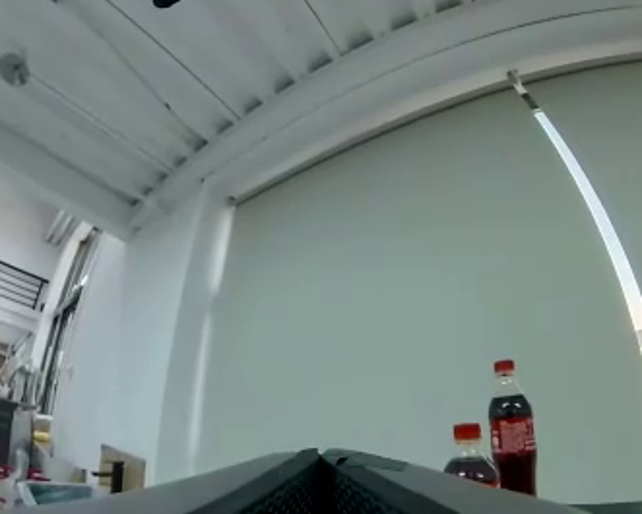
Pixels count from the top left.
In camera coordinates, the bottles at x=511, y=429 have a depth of 0.29 m.
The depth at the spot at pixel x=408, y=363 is 0.84 m.
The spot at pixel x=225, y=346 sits 1.32 m from the camera.
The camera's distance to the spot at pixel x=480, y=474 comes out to 0.21 m.
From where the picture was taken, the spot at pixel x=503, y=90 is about 1.15 m away.
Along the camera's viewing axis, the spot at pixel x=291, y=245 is 1.38 m out.
